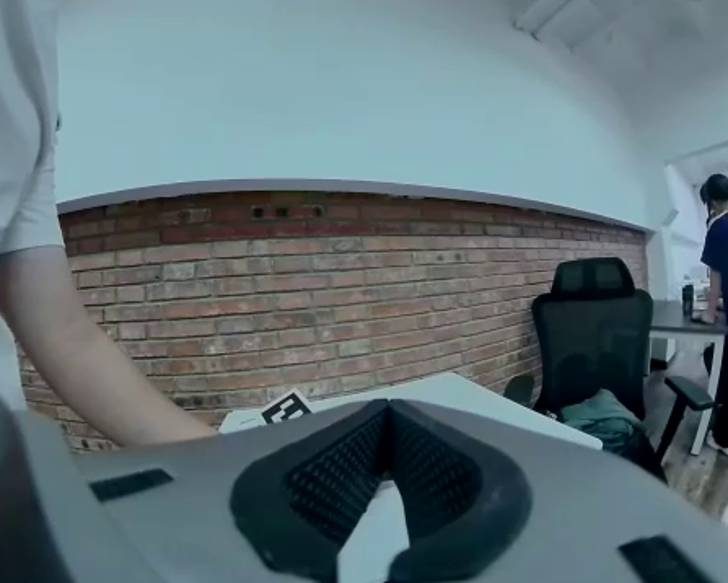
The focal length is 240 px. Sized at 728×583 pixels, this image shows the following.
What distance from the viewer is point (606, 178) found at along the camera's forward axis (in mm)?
1021

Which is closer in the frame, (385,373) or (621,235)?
(385,373)

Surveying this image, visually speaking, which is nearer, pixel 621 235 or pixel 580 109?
pixel 580 109

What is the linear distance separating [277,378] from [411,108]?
100.7 centimetres

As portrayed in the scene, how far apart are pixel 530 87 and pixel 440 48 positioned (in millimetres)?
567

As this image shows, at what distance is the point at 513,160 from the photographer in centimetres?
82.0

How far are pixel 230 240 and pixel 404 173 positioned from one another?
0.581m

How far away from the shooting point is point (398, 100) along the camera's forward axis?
69.8 cm

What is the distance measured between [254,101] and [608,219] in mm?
1895

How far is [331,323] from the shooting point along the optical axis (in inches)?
31.29

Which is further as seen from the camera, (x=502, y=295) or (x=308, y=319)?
(x=502, y=295)

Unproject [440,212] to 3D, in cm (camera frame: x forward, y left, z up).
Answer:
(88.3, -29.2, 30.4)

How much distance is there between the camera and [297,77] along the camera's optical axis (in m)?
0.621

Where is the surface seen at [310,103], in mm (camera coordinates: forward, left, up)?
(635, 180, 572)

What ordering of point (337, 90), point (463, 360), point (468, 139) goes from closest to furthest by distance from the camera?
point (337, 90)
point (468, 139)
point (463, 360)

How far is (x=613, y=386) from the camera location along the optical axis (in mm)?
647

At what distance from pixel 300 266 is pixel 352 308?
21.5cm

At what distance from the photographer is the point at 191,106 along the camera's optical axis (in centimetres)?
55.9

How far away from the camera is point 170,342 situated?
67.7 cm

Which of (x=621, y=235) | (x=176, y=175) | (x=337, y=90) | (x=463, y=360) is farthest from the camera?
(x=621, y=235)

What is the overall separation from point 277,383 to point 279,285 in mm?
309

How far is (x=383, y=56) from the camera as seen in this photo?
0.682 m

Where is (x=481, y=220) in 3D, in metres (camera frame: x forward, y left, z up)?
(0.931, -0.490, 0.296)
